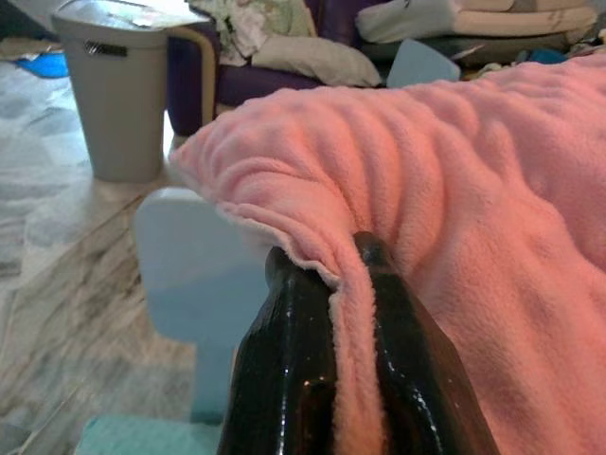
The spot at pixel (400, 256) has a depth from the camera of 0.098 metres.
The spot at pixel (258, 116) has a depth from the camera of 0.138 metres.
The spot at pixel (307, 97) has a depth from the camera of 0.146 metres.
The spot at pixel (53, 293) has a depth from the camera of 1.030 metres.
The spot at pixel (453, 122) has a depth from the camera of 0.132 metres.
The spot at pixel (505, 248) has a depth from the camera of 0.091 metres.
